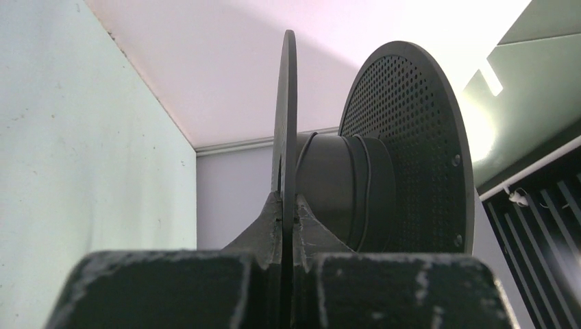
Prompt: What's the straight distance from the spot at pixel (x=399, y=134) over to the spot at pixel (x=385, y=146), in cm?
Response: 1.7 centimetres

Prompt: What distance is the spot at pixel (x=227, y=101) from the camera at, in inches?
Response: 33.8 inches

